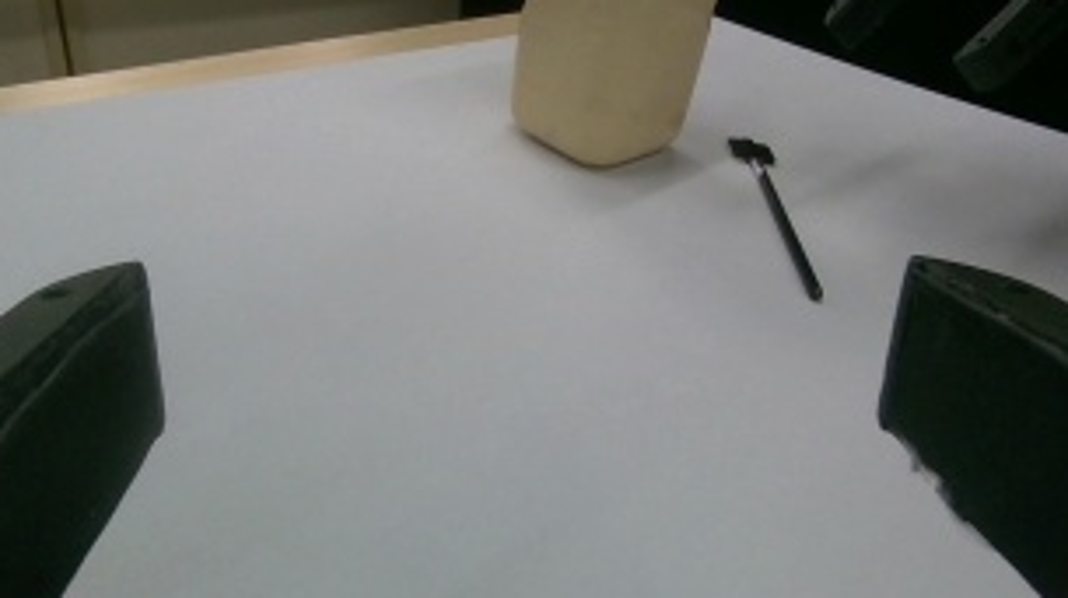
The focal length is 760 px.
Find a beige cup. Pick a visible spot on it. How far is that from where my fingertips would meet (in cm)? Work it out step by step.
Where the fingertips would meet: at (510, 289), depth: about 11.4 cm
Beige cup: at (618, 19), depth: about 37.5 cm
Forward = object depth - fingertip depth = 37.5 - 11.4 = 26.1 cm
Right of the fingertips: about 7.5 cm
Down from the fingertips: about -11.6 cm
Total distance = sqrt(forward^2 + right^2 + down^2) = sqrt(26.1^2 + 7.5^2 + (-11.6)^2) = 29.5 cm
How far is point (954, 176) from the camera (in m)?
0.457
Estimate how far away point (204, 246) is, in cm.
32.8
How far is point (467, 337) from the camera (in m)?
0.292
